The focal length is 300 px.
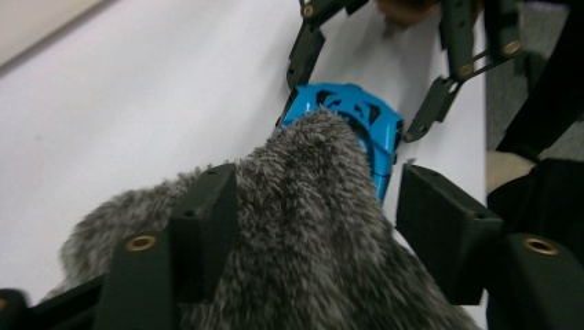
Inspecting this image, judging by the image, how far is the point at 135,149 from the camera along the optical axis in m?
0.180

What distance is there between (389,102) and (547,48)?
1533 mm

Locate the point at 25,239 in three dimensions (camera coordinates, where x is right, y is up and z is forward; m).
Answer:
(-0.136, -0.038, 0.152)

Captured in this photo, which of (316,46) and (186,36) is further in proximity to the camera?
(186,36)

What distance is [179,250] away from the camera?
0.067 m

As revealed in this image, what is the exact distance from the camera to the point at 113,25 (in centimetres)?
23.2

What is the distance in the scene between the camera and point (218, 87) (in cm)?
20.5

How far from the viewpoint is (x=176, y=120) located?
7.52 inches

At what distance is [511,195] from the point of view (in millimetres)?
274

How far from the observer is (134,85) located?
0.667 feet

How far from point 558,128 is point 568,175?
5.87 inches

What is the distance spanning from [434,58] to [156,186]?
214 millimetres

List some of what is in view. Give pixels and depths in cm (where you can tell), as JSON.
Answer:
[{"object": "cloth", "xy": [303, 241]}, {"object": "car", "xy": [372, 120], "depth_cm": 16.7}]

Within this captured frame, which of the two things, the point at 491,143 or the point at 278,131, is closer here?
the point at 278,131

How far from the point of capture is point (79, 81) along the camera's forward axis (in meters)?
0.203

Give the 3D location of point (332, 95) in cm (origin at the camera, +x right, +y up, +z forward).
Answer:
(2.4, 4.1, 17.7)

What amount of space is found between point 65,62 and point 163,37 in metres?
0.070

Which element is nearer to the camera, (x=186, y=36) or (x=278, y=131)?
(x=278, y=131)
